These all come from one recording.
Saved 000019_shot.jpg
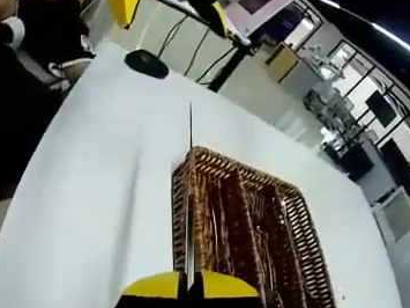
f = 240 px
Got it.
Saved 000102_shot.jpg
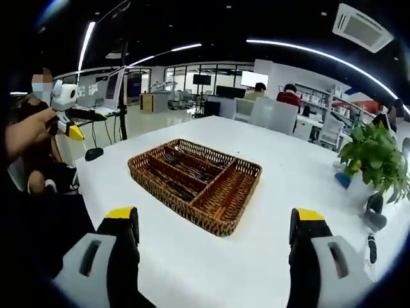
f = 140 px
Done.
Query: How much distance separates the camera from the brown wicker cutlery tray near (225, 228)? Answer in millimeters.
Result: 220 millimeters.
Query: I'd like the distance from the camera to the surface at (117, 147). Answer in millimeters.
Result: 523 millimeters.
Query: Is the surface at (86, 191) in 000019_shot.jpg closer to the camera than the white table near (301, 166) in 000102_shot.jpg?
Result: Yes.
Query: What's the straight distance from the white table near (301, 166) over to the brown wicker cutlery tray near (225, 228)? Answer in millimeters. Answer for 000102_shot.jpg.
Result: 505 millimeters.
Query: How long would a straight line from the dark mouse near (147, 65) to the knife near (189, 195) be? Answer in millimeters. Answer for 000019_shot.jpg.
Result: 324 millimeters.
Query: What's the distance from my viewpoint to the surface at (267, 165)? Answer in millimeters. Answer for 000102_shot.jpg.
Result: 513 millimeters.
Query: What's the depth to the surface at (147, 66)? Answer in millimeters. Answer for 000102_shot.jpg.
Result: 4714 millimeters.
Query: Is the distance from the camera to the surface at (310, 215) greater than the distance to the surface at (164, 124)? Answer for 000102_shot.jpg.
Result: No.
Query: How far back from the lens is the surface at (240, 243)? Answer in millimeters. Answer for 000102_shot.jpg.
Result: 223 millimeters.
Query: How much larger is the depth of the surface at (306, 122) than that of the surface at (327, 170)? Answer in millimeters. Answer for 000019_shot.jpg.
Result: 3343 millimeters.
